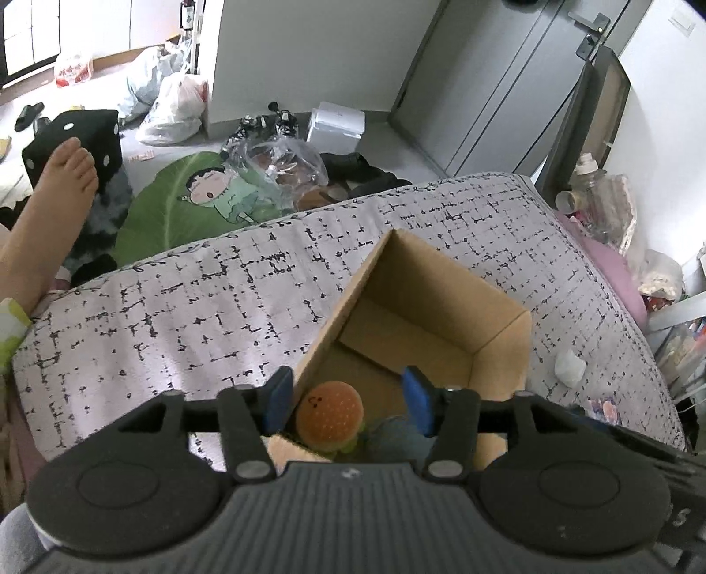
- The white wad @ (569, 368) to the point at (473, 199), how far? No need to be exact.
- Around 30 centimetres.
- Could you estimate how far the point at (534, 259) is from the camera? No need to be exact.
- Around 47 centimetres.
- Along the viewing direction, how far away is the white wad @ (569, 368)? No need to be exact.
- Around 35 centimetres.
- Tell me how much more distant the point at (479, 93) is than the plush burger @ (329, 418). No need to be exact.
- Around 84 centimetres.
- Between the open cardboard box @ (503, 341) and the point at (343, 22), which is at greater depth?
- The point at (343, 22).
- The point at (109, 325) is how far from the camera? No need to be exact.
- Around 24 centimetres.
